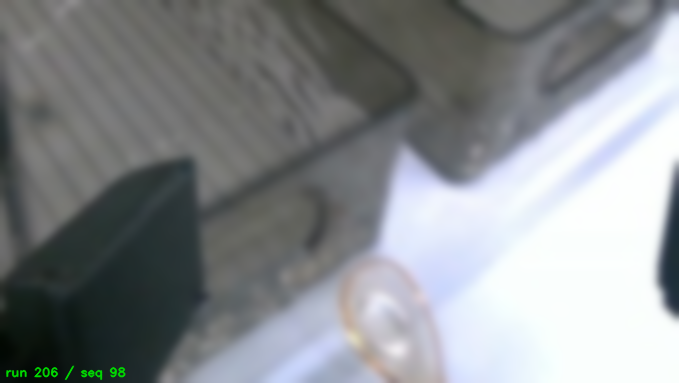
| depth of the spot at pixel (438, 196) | 230 millimetres. |
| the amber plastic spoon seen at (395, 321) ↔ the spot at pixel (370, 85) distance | 79 millimetres. |
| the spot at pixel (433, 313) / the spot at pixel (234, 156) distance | 98 millimetres. |
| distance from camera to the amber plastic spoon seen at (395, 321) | 199 millimetres. |
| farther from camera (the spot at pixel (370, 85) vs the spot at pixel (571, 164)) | The spot at pixel (571, 164). |
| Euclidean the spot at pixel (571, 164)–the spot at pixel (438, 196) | 62 millimetres. |
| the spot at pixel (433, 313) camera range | 202 millimetres. |
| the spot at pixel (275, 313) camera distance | 200 millimetres. |
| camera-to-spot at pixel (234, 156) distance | 235 millimetres. |
